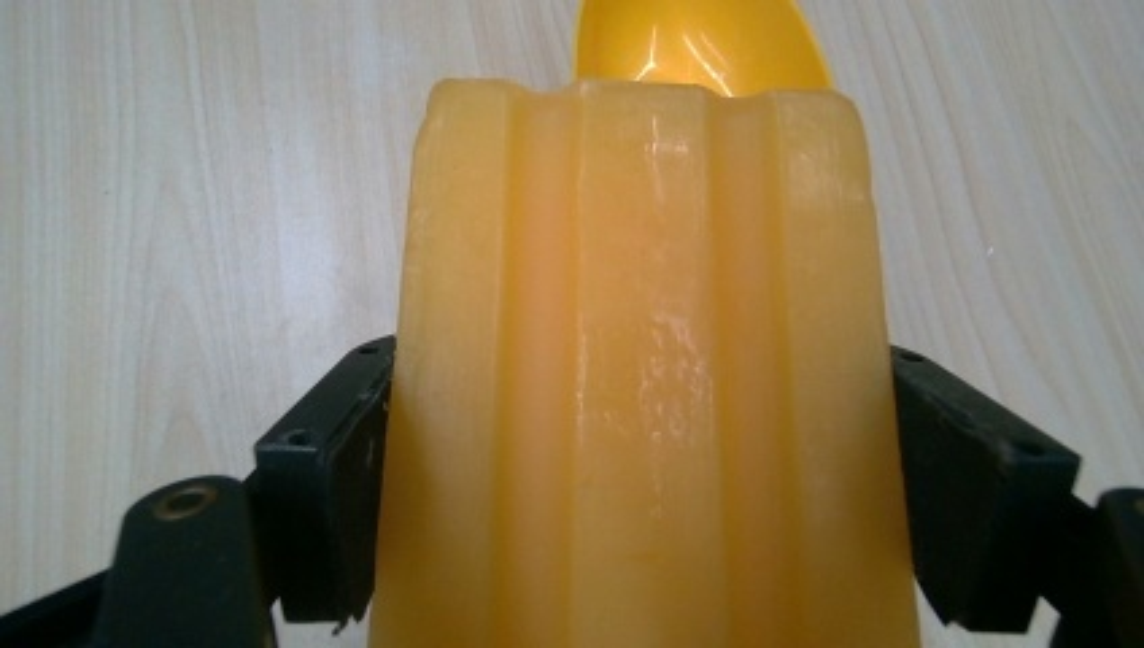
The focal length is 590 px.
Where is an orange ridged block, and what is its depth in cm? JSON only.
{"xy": [640, 498], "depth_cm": 7.2}
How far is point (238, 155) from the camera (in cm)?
21.9
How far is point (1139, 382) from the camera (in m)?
0.220
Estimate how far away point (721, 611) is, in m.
0.070
